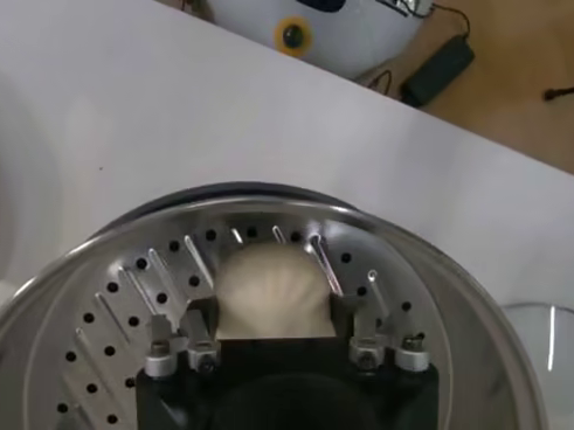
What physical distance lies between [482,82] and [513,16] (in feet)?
0.66

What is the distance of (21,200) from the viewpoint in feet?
1.14

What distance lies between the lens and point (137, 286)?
23.7 cm

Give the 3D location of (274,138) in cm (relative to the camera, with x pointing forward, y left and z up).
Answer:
(37.6, 1.3, 7.4)

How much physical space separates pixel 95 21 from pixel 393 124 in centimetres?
29.4

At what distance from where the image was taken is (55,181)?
1.149ft

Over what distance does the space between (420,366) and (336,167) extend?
260 mm

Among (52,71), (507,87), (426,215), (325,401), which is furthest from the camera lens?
(507,87)

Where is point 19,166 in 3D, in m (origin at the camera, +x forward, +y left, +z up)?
(0.343, 0.249, 0.045)

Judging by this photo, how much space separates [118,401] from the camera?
0.785 ft

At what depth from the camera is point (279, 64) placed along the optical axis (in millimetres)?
366

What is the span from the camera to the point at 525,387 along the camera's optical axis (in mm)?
218

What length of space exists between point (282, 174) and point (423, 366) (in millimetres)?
258

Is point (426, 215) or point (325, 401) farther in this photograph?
point (426, 215)

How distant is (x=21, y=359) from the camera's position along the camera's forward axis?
19.9 cm

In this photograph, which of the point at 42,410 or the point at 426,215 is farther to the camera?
the point at 426,215

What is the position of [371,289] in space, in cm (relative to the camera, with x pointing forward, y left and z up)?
(25.7, -5.5, -4.9)

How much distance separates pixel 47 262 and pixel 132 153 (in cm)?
13.6

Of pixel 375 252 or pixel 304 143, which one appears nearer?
pixel 375 252

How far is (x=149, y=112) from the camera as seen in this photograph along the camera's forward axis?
355mm

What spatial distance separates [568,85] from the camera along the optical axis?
1.21 metres

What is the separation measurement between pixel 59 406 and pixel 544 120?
4.615 feet

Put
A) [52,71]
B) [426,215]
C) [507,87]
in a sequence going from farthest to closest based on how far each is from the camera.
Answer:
[507,87]
[426,215]
[52,71]
